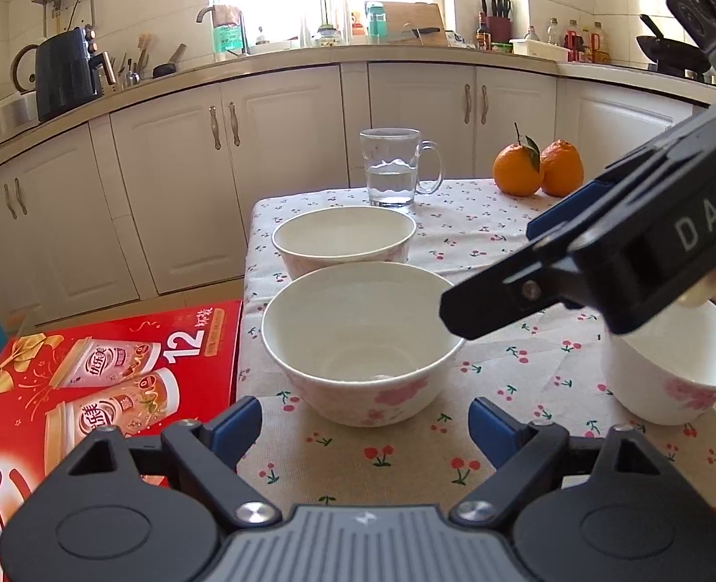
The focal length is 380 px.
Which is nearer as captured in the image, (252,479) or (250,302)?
(252,479)

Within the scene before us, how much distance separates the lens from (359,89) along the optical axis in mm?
1069

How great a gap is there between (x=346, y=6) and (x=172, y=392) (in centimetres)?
165.1

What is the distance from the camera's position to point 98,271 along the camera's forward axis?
1.141 m

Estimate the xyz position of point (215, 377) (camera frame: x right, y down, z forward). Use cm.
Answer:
(-10.8, 6.5, 26.6)

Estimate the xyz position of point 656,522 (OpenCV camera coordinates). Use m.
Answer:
(0.054, 0.040, 0.041)

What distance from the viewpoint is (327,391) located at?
154mm

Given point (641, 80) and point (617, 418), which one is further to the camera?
point (641, 80)

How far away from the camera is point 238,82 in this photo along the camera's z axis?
0.972m

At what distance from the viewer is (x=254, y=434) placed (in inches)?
4.82

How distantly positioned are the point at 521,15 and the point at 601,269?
1.855 metres

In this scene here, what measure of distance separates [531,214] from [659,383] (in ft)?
1.196

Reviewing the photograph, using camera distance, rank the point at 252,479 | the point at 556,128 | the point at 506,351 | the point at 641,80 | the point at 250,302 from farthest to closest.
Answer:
the point at 556,128 → the point at 641,80 → the point at 250,302 → the point at 506,351 → the point at 252,479

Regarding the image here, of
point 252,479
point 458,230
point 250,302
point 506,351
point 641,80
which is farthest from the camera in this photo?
point 641,80

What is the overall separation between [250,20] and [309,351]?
1684 mm

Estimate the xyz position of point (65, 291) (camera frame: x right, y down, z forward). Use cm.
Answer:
(-113.5, -1.7, 113.4)

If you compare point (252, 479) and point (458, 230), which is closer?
point (252, 479)

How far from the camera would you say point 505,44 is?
4.236ft

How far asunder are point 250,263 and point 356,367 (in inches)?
7.65

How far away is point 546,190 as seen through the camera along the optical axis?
1.758 ft

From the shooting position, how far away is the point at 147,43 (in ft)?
3.696

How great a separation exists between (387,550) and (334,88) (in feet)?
3.975

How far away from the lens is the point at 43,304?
112.5 cm
